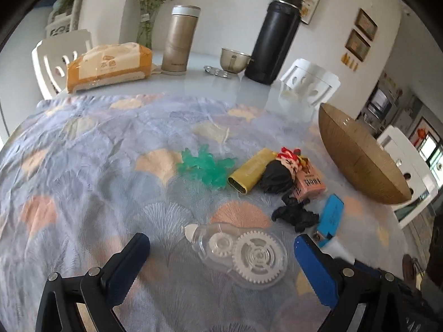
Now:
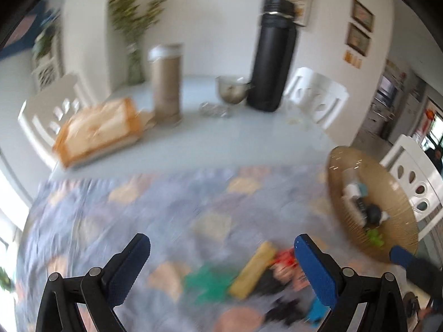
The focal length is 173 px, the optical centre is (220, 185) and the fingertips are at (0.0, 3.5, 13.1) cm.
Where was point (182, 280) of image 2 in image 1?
[177, 164]
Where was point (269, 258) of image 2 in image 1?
[271, 158]
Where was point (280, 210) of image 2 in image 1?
[277, 136]
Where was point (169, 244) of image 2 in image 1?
[166, 136]
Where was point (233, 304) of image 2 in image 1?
[233, 196]
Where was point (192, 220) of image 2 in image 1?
[192, 124]
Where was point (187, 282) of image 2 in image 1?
[182, 166]
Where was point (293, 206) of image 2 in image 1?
[289, 138]
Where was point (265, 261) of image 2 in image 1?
[267, 160]
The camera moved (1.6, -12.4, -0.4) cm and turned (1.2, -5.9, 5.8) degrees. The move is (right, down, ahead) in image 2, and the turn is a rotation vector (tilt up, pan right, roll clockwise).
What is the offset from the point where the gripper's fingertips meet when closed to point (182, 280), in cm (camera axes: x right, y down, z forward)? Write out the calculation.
Match in image 1: (177, 164)
Lens distortion: too large to triangulate
Depth ≈ 17.7 cm
Right of the camera ≈ -4.4 cm
Down from the camera ≈ 11.0 cm
Offset = (right, down, depth) - fingertips = (-4.4, 11.0, 17.7) - (0.0, 3.5, 13.1) = (-4.4, 7.5, 4.6) cm
If I closed now, would that point be between the fingertips? no
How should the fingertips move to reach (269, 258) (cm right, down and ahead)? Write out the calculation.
Match in image 1: (271, 158)
Lens distortion: too large to triangulate
Depth ≈ 19.1 cm
Right of the camera ≈ 5.9 cm
Down from the camera ≈ 8.9 cm
Offset = (right, down, depth) - fingertips = (5.9, 8.9, 19.1) - (0.0, 3.5, 13.1) = (5.9, 5.4, 6.0) cm
If I closed now, would that point be between the fingertips? no
